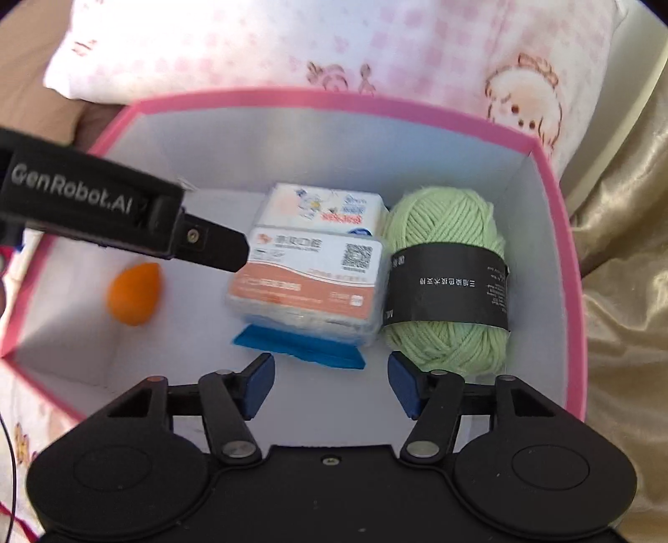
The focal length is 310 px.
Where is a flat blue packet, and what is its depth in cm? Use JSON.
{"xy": [301, 345], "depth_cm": 18.3}
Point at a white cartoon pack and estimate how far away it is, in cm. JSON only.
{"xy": [322, 207], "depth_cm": 20.1}
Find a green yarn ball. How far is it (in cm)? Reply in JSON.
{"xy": [447, 272], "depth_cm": 14.7}
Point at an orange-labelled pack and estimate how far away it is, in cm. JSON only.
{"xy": [307, 288], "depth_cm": 16.1}
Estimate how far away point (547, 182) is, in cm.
13.2
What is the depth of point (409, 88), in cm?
20.9
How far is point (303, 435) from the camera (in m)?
0.179
